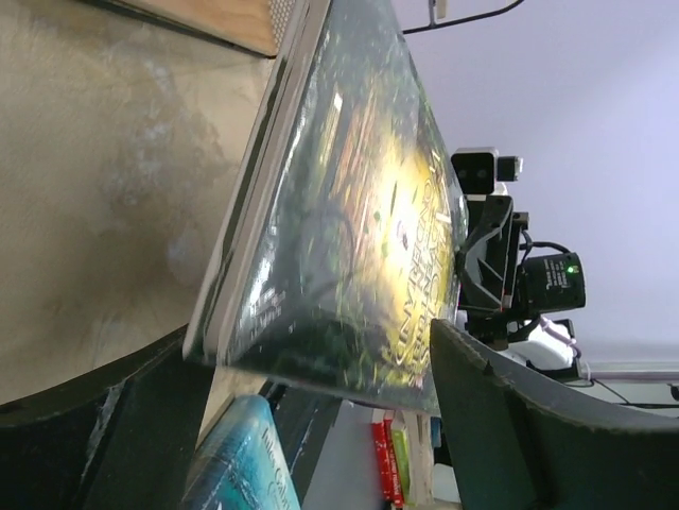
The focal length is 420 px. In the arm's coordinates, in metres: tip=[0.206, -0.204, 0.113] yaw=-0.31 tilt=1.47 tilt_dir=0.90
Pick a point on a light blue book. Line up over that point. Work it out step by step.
Light blue book: at (239, 473)
Spot straight below the gripper: (323, 326)
Gap right in the image: about 0.108 m (measured parallel to the ground, though from here the point appears left of the landing spot)
Gap up in the image: about -0.063 m
Image right, in the arm's axes = (cos(yaw), sin(yaw)) = (cos(-0.31), sin(-0.31)) = (0.952, -0.305)
Image up, in the arm's axes = (-sin(yaw), cos(yaw)) = (0.305, 0.952)
Move = gap right * image right + gap up * image up = 0.108 * (0.952, -0.305) + (-0.063) * (0.305, 0.952) = (0.084, -0.093) m
Target = tip + move = (0.206, -0.204) + (0.084, -0.093) = (0.290, -0.297) m
Distance to move = sqrt(0.084^2 + (-0.093)^2) = 0.125 m
Lined up already (within 0.02 m)? 0.125 >= 0.02, so no
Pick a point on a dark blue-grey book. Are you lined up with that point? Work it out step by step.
Dark blue-grey book: at (331, 275)
Spot straight below the gripper: (323, 326)
Gap right in the image: about -0.023 m
Gap up in the image: about 0.010 m
Image right, in the arm's axes = (cos(yaw), sin(yaw)) = (cos(-0.31), sin(-0.31)) = (0.952, -0.305)
Image up, in the arm's axes = (-sin(yaw), cos(yaw)) = (0.305, 0.952)
Move = gap right * image right + gap up * image up = -0.023 * (0.952, -0.305) + 0.010 * (0.305, 0.952) = (-0.019, 0.017) m
Target = tip + move = (0.206, -0.204) + (-0.019, 0.017) = (0.187, -0.187) m
Distance to move = sqrt((-0.019)^2 + 0.017^2) = 0.025 m
Lined up (within 0.02 m)? 0.025 >= 0.02, so no
